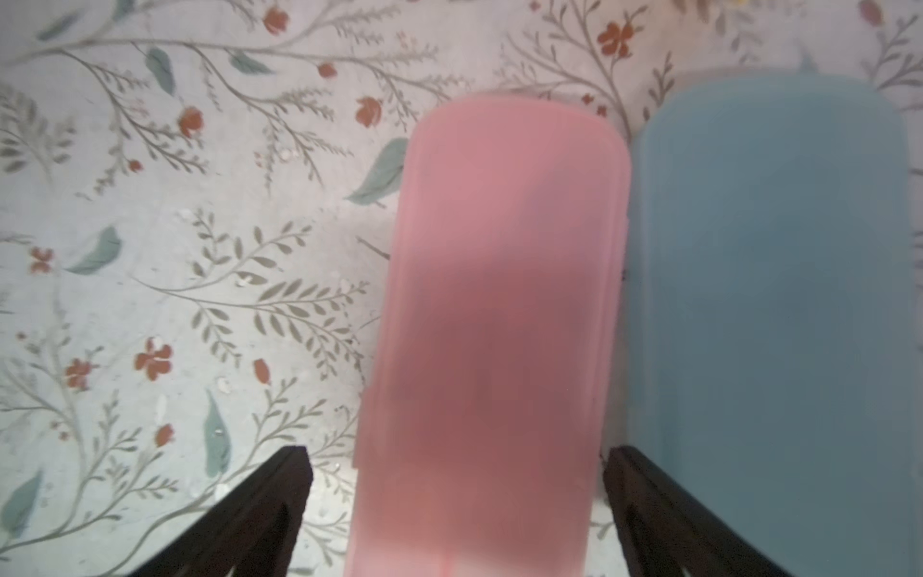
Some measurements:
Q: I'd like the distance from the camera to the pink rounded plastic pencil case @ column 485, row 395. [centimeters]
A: 12 cm
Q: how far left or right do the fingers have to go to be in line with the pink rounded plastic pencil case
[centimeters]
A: 1 cm right
